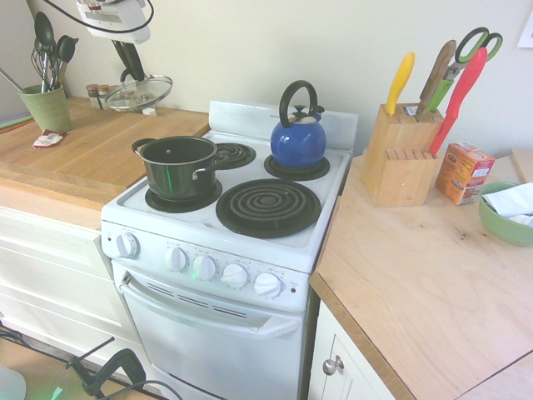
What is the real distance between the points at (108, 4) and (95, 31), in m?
0.156
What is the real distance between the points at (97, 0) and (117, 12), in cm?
4.3
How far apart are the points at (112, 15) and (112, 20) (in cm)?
1.6
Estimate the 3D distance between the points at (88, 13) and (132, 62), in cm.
12.7
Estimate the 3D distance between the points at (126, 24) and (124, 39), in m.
0.053
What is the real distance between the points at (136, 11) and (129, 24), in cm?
3.1
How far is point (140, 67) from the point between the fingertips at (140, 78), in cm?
2.9
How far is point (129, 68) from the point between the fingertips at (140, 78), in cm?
3.2
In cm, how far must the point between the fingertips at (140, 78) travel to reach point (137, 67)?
3.3
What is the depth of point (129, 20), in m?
0.626
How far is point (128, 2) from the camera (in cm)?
62.4
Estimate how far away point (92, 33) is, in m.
0.747
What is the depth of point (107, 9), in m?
0.626
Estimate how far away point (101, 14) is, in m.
0.675
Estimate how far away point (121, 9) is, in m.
0.614
